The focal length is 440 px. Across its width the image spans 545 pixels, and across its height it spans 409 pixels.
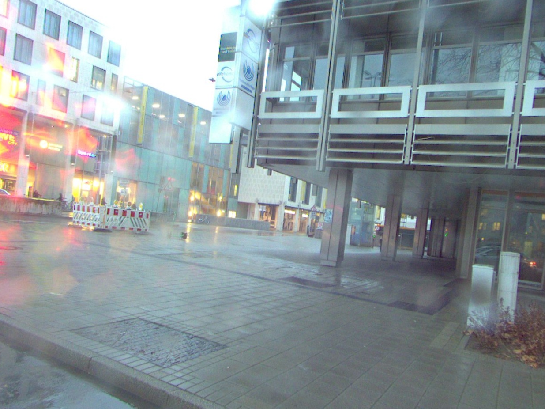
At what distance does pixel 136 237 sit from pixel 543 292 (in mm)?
16330

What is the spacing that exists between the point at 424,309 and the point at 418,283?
145 inches

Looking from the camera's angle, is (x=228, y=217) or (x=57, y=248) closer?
(x=57, y=248)

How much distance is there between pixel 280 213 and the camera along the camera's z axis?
75.1 meters

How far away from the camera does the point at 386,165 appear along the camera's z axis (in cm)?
1302

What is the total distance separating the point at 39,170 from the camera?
164 feet

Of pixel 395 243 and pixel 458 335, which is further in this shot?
pixel 395 243

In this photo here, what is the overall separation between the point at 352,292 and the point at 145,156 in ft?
187

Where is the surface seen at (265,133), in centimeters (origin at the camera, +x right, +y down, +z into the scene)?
(-22, -219, 1425)

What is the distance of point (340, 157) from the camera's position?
13787 mm

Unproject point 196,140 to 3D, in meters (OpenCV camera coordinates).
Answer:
(-12.09, -9.81, 70.53)

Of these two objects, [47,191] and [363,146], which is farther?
[47,191]

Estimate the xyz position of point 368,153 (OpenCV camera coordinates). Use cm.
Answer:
(292, -147, 1332)

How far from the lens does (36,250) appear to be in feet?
35.1

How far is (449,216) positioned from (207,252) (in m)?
20.1

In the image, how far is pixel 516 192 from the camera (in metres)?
14.1

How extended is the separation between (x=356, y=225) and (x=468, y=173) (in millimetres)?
31306

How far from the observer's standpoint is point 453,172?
12.1 meters

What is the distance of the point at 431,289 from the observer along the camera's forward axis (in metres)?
11.4

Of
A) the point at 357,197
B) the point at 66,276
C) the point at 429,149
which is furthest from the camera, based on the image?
the point at 357,197

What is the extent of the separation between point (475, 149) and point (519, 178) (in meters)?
1.38

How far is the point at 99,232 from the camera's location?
1924 centimetres

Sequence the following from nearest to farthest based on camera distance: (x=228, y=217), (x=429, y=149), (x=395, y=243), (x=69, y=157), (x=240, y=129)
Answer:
1. (x=429, y=149)
2. (x=240, y=129)
3. (x=395, y=243)
4. (x=69, y=157)
5. (x=228, y=217)
